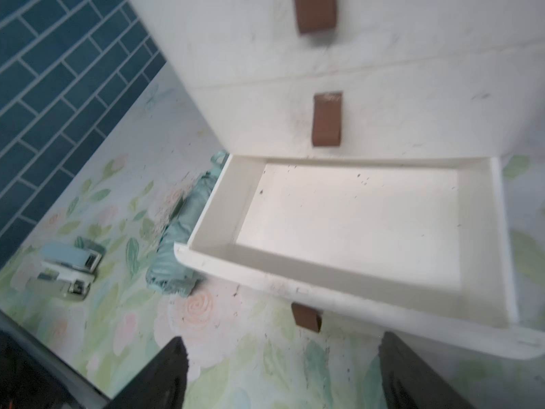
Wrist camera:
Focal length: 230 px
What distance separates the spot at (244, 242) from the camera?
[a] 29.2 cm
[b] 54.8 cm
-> [a]
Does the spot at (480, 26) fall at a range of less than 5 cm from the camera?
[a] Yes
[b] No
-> [b]
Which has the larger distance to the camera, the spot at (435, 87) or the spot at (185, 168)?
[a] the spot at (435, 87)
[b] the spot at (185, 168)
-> [b]
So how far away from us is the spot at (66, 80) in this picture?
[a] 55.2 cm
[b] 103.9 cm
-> [a]
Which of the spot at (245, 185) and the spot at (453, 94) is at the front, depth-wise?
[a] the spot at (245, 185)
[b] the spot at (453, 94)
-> [b]
